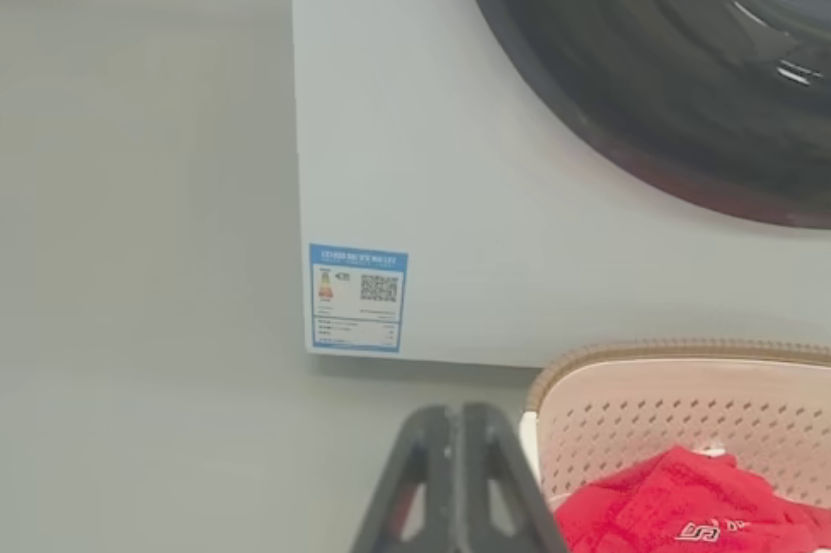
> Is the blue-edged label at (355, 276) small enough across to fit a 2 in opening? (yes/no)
no
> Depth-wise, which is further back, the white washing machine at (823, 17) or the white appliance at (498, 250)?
Probably the white appliance.
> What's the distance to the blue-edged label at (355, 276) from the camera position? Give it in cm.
59.9 cm.
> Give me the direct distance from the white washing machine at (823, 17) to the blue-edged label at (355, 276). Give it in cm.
33.6 cm or so.
